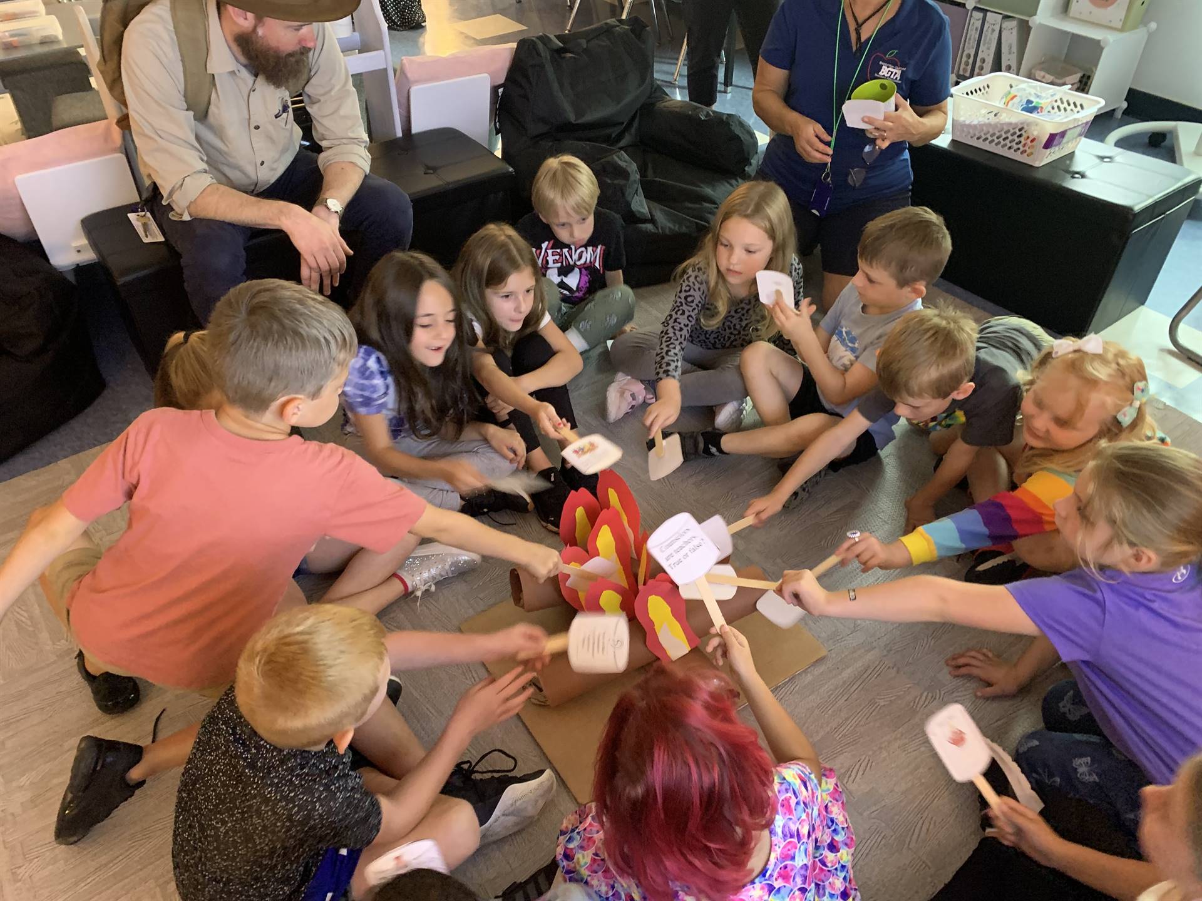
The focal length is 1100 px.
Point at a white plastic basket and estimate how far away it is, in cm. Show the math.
Pixel: (1016, 124)
Edges: (952, 111), (1087, 127)
Size in the image = sqrt((1087 - 952)**2 + (127 - 111)**2) = 136 px
True size ~ 34.2 cm
Distance = focal length * true size / size in the image = 1100 * 34.2 / 136 = 276.6 cm
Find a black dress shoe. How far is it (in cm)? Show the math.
Pixel: (95, 786)
Edges: (60, 843), (123, 741)
Size in the image = sqrt((123 - 60)**2 + (843 - 741)**2) = 120 px
True size ~ 18.1 cm
Distance = focal length * true size / size in the image = 1100 * 18.1 / 120 = 165.9 cm
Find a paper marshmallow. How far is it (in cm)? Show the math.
Pixel: (961, 749)
Edges: (940, 710), (996, 809)
Size in the image = sqrt((996 - 940)**2 + (809 - 710)**2) = 114 px
True size ~ 16.8 cm
Distance = focal length * true size / size in the image = 1100 * 16.8 / 114 = 162.1 cm
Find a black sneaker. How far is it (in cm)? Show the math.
Pixel: (500, 794)
Edges: (444, 784), (544, 803)
Size in the image = sqrt((544 - 444)**2 + (803 - 784)**2) = 102 px
True size ~ 15.6 cm
Distance = focal length * true size / size in the image = 1100 * 15.6 / 102 = 168.2 cm
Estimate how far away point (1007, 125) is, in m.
2.726
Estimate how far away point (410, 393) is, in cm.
206.8
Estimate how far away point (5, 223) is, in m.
2.397
